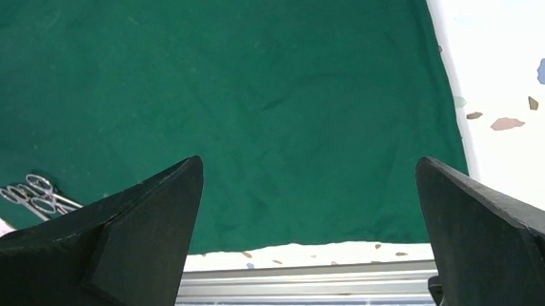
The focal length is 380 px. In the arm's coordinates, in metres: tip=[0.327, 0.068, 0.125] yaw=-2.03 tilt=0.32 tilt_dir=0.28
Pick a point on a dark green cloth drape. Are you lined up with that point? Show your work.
Dark green cloth drape: pixel (244, 29)
Spot straight below the gripper: (349, 44)
Gap right in the image ≈ -0.070 m
Gap up in the image ≈ 0.004 m
Image right, in the arm's axes = (cos(yaw), sin(yaw)) = (cos(-2.03), sin(-2.03)) = (-0.443, -0.896)
Image up, in the arm's axes = (-sin(yaw), cos(yaw)) = (0.896, -0.443)
Move = gap right * image right + gap up * image up = -0.070 * (-0.443, -0.896) + 0.004 * (0.896, -0.443) = (0.035, 0.061) m
Goal = tip + move = (0.327, 0.068) + (0.035, 0.061) = (0.362, 0.129) m
Distance to move = sqrt(0.035^2 + 0.061^2) = 0.070 m
Lined up (within 0.02 m)? 0.070 >= 0.02, so no
